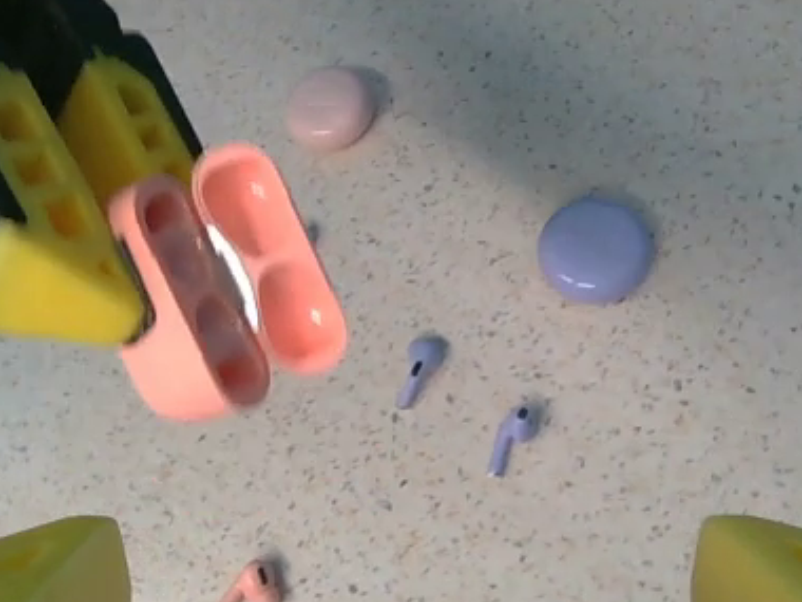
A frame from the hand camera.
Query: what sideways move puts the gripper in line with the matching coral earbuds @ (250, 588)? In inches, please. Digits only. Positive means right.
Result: -2.5
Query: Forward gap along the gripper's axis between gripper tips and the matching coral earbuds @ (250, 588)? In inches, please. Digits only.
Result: 7.1
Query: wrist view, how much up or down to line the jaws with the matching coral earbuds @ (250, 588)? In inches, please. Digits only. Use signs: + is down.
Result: 8.3
